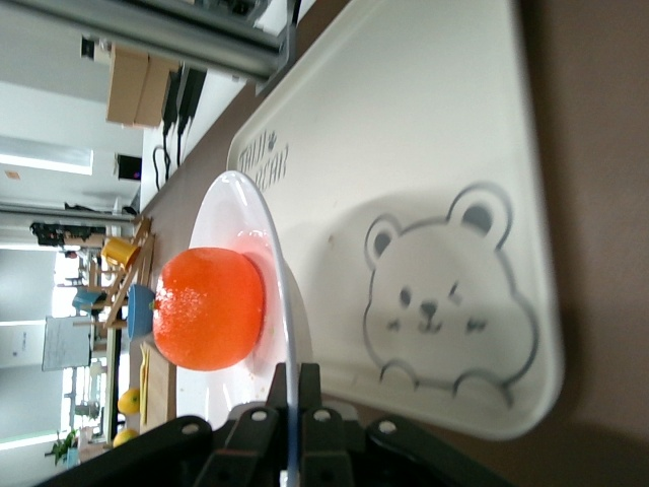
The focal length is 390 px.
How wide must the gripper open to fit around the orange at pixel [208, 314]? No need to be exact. I'd say 6 cm.
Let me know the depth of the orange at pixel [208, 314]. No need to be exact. Depth: 20 cm.
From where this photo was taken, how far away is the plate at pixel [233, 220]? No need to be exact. Close to 23 cm.
